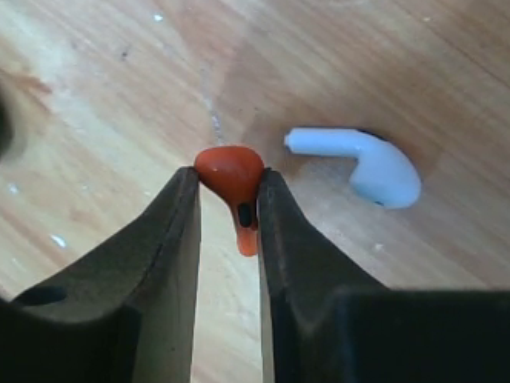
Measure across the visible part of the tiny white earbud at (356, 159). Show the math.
Physical size ~ 3.2 cm
Edge pixels: (295, 129), (420, 192)
Size in the image = sqrt((420 - 295)**2 + (192 - 129)**2) = 140 px
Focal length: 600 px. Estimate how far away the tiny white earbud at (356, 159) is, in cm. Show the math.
Depth = focal length * physical size / size in the image = 600 * 3.2 / 140 = 13.7 cm
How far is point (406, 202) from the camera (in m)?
0.135
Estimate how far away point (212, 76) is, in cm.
15.1
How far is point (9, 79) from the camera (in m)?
0.192
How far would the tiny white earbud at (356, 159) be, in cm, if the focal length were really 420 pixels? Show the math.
Depth = focal length * physical size / size in the image = 420 * 3.2 / 140 = 9.6 cm
